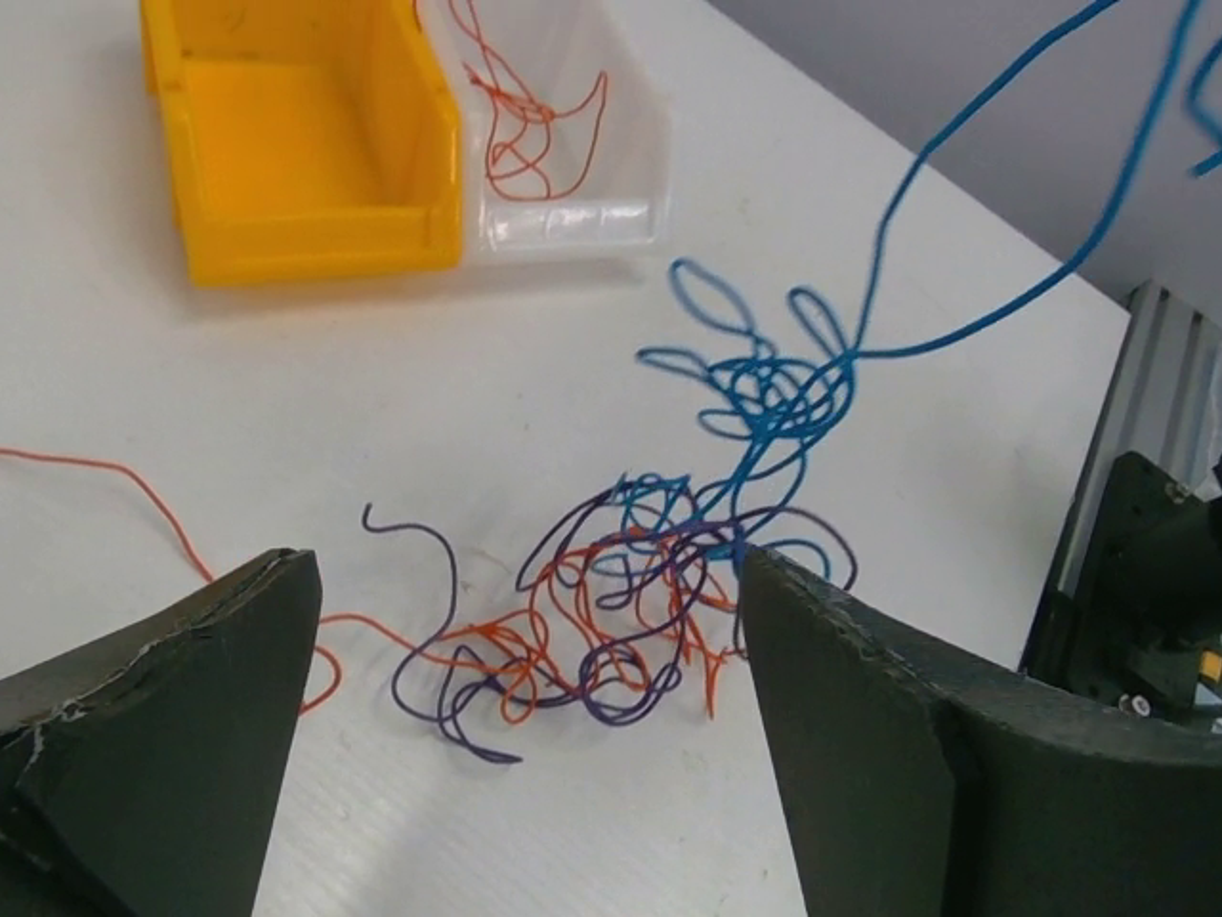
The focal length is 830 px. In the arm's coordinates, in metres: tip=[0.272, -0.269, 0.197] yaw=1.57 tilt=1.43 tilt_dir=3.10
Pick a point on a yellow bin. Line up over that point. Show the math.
Yellow bin: pixel (312, 123)
Where the gripper would land: (379, 767)
Gap right in the image ≈ -0.071 m
Gap up in the image ≈ 0.321 m
Image right, in the arm's axes = (cos(yaw), sin(yaw)) = (cos(1.57), sin(1.57)) = (0.001, 1.000)
Image up, in the arm's axes = (-sin(yaw), cos(yaw)) = (-1.000, 0.001)
Move = gap right × image right + gap up × image up = -0.071 × (0.001, 1.000) + 0.321 × (-1.000, 0.001) = (-0.321, -0.071) m
Goal = tip + move = (0.272, -0.269) + (-0.321, -0.071) = (-0.049, -0.340) m
Length of the move = √((-0.321)² + (-0.071)²) = 0.329 m
Lined up to begin with (within 0.02 m)? 0.329 ≥ 0.02, so no
